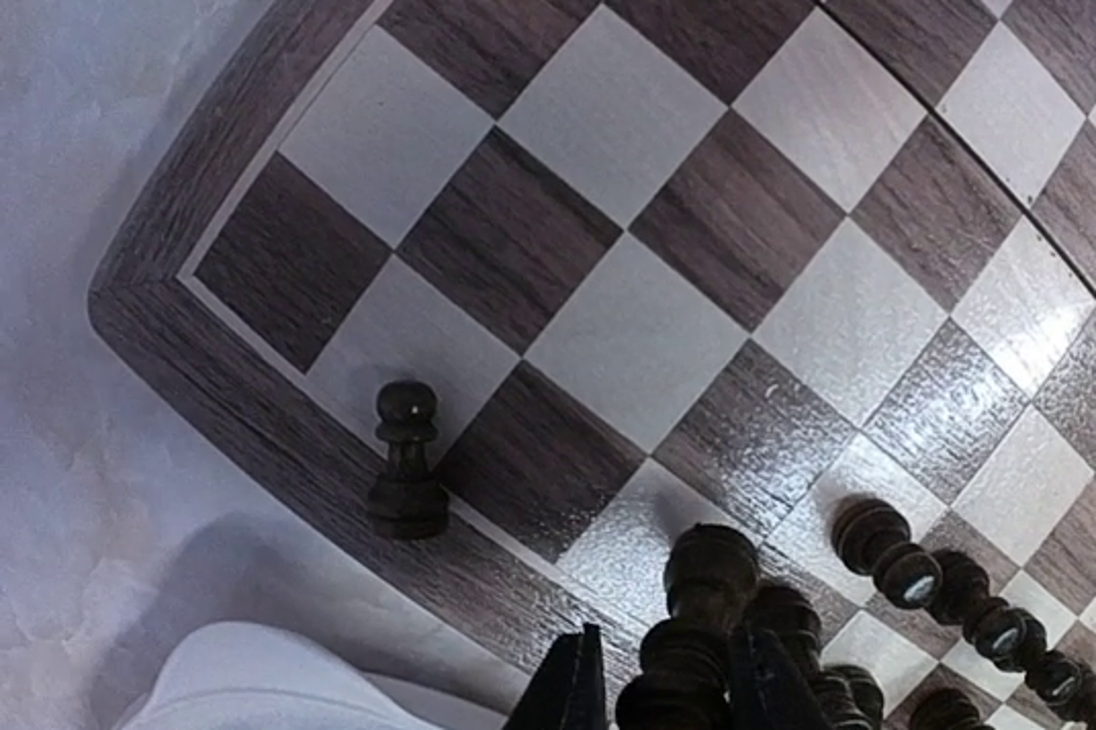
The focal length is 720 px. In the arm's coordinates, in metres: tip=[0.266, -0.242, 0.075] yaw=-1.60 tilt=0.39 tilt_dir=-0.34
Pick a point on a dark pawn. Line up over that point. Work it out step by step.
Dark pawn: at (405, 497)
Where the gripper would land: (665, 661)
Error right in the picture ~ -0.041 m
Error up in the picture ~ 0.015 m
Picture right, in the arm's axes = (cos(yaw), sin(yaw)) = (cos(-1.60), sin(-1.60)) = (-0.029, -1.000)
Picture up, in the arm's axes = (-sin(yaw), cos(yaw)) = (1.000, -0.029)
Move = error right * picture right + error up * picture up = -0.041 * (-0.029, -1.000) + 0.015 * (1.000, -0.029) = (0.016, 0.041) m
New position = tip + move = (0.266, -0.242) + (0.016, 0.041) = (0.282, -0.201) m
Length of the move = sqrt(0.016**2 + 0.041**2) = 0.044 m
Lined up before the move (within 0.02 m)? 0.044 >= 0.02, so no
